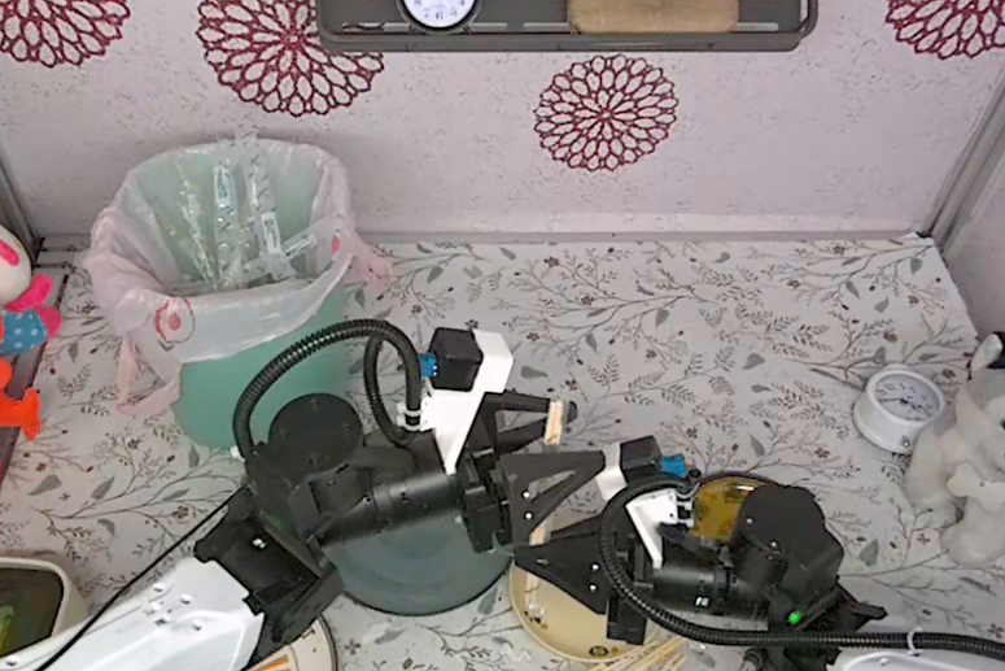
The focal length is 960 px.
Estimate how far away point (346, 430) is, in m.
0.579
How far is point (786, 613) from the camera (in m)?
0.662
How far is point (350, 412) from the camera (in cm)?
58.6
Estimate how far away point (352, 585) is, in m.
0.912
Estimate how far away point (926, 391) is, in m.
1.040
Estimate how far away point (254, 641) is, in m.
0.579
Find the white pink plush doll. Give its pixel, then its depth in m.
(27, 303), 1.030 m
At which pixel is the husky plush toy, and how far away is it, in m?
(999, 463), 0.856 m
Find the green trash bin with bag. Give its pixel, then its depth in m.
(208, 243), 0.944 m
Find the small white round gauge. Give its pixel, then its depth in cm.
(896, 404), 103.1 cm
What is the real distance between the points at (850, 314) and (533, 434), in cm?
63.8
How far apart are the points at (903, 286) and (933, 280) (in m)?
0.038
